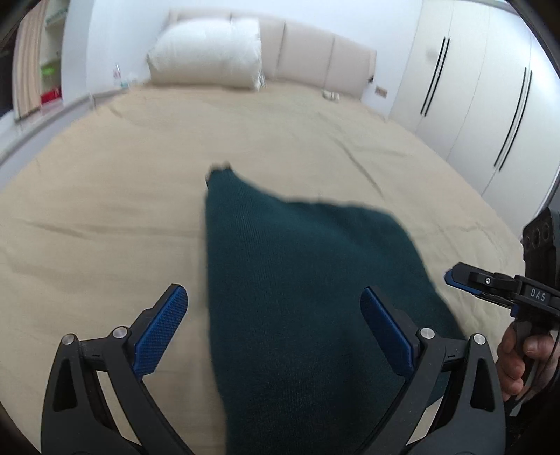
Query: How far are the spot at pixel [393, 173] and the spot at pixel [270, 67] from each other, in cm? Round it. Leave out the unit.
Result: 147
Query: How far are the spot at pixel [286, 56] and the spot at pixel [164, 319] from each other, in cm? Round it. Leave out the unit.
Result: 187
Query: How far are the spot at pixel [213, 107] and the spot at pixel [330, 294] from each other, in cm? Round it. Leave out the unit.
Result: 66
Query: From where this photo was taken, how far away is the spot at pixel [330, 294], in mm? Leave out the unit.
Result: 136
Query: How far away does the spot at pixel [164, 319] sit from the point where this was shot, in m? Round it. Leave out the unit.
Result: 0.08
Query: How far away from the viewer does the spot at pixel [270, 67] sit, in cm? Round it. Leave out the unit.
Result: 136
